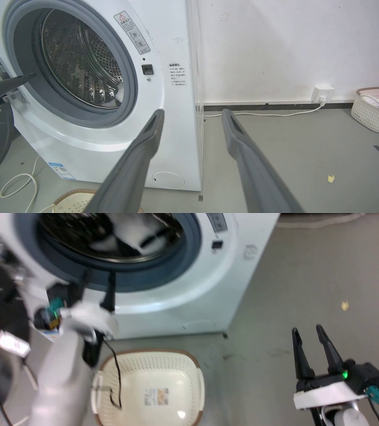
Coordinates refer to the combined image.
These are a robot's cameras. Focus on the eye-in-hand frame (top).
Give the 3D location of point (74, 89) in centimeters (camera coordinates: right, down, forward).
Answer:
(-43.1, -10.1, 52.2)

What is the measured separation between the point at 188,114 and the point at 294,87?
74.7cm

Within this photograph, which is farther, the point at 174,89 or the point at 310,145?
the point at 310,145

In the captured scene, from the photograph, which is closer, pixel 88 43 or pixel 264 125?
pixel 88 43

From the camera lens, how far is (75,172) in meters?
0.569

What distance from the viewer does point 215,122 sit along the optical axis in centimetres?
87.6

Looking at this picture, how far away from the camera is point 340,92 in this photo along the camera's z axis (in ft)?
2.549

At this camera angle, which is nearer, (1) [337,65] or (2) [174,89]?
(2) [174,89]

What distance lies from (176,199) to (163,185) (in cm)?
7.7

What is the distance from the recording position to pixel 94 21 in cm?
28.2

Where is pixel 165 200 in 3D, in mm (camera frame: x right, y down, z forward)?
(-96, 326, 557)

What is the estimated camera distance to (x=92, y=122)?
0.437 meters

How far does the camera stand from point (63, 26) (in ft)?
1.423

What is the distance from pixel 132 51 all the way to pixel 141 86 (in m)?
0.080

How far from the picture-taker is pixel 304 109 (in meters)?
0.852

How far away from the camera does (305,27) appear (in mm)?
645

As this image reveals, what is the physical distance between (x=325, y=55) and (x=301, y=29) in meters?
0.194
